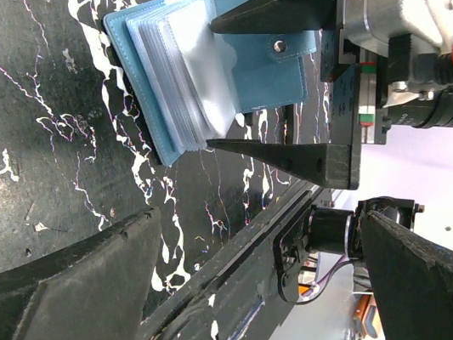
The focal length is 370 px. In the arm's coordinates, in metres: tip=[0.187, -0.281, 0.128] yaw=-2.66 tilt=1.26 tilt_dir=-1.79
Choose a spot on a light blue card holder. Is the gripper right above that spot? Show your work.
Light blue card holder: pixel (268, 70)
Where the gripper would land: (70, 200)
Error right in the image ≈ 0.136 m
Error up in the image ≈ 0.091 m
Image right, in the arm's axes = (cos(yaw), sin(yaw)) = (cos(-2.66), sin(-2.66)) = (-0.886, -0.463)
Image up, in the arm's axes = (-sin(yaw), cos(yaw)) = (0.463, -0.886)
Move = error right · image right + error up · image up = 0.136 · (-0.886, -0.463) + 0.091 · (0.463, -0.886) = (-0.078, -0.144) m
Goal = tip + move = (0.187, -0.281) + (-0.078, -0.144) = (0.109, -0.425) m
Distance to move = √((-0.078)² + (-0.144)²) = 0.164 m
Lined up (within 0.02 m)? 0.164 ≥ 0.02, so no
